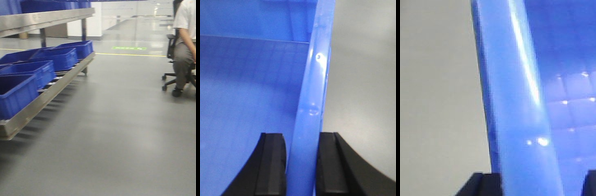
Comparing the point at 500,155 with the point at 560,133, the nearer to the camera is the point at 500,155.
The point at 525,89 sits 5.3 in from the camera.
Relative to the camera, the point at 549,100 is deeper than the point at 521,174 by 7.4 in.
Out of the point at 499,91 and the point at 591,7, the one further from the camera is the point at 591,7.
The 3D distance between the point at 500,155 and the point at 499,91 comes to 0.9 in.
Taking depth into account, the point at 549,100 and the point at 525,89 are 6.7 in apart.
